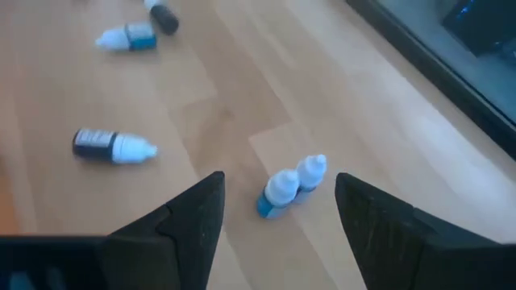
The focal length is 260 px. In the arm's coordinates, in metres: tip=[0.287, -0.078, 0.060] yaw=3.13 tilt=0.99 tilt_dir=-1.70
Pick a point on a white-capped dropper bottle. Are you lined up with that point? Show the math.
White-capped dropper bottle: pixel (312, 166)
Going straight down, the gripper lands at: (253, 239)
Error right in the image ≈ 0.031 m
Error up in the image ≈ 0.037 m
Image right, in the arm's axes = (cos(yaw), sin(yaw)) = (cos(3.13), sin(3.13)) = (-1.000, 0.012)
Image up, in the arm's axes = (-sin(yaw), cos(yaw)) = (-0.012, -1.000)
Move = error right × image right + error up × image up = 0.031 × (-1.000, 0.012) + 0.037 × (-0.012, -1.000) = (-0.031, -0.037) m
Goal = tip + move = (0.287, -0.078) + (-0.031, -0.037) = (0.256, -0.115) m
Distance to move = √((-0.031)² + (-0.037)²) = 0.048 m
Lined up (within 0.02 m)? 0.048 ≥ 0.02, so no
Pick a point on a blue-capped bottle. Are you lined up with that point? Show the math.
Blue-capped bottle: pixel (278, 193)
Going straight down, the gripper lands at: (253, 239)
Error right in the image ≈ 0.010 m
Error up in the image ≈ 0.019 m
Image right, in the arm's axes = (cos(yaw), sin(yaw)) = (cos(3.13), sin(3.13)) = (-1.000, 0.012)
Image up, in the arm's axes = (-sin(yaw), cos(yaw)) = (-0.012, -1.000)
Move = error right × image right + error up × image up = 0.010 × (-1.000, 0.012) + 0.019 × (-0.012, -1.000) = (-0.010, -0.019) m
Goal = tip + move = (0.287, -0.078) + (-0.010, -0.019) = (0.277, -0.097) m
Distance to move = √((-0.010)² + (-0.019)²) = 0.021 m
Lined up (within 0.02 m)? 0.021 ≥ 0.02, so no
